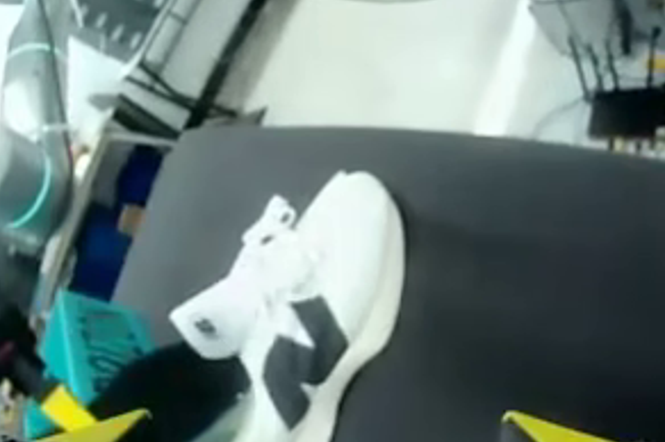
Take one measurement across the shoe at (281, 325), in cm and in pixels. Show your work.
Actual span ≈ 13.4 cm
Endpoints: (210, 288), (361, 368)
Apparent span = √((361 - 210)² + (368 - 288)²) = 171 px
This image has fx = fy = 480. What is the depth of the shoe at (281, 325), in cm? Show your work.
Depth = focal length · actual span / apparent span = 480 · 13.4 / 171 = 37.6 cm
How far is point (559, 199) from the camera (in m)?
0.303
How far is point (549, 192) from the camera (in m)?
0.309
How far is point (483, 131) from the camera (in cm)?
141.2
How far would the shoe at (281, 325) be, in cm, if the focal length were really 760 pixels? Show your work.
Depth = focal length · actual span / apparent span = 760 · 13.4 / 171 = 59.6 cm
